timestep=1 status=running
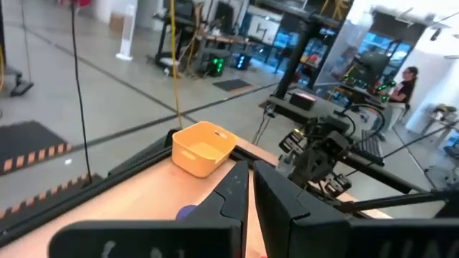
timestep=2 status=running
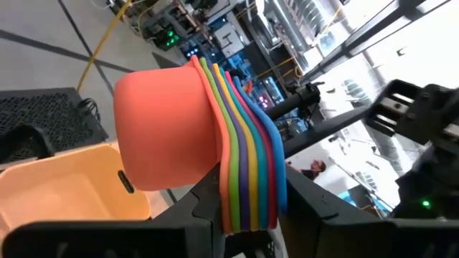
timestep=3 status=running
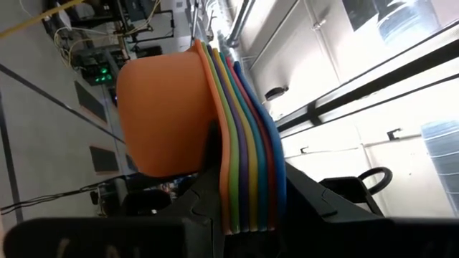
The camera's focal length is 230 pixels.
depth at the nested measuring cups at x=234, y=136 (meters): 0.1
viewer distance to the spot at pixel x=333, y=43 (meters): 2.5
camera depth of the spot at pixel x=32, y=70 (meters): 2.1
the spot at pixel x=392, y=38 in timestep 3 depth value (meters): 1.8
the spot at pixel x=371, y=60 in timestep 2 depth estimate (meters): 3.4
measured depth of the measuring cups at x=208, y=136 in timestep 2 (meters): 0.1
